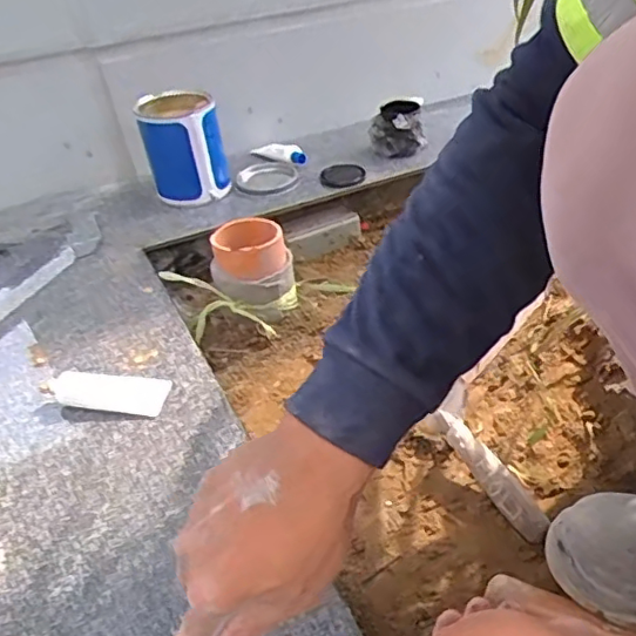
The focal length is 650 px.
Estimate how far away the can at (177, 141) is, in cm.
88.1
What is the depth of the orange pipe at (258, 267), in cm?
79.2
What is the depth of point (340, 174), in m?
0.93
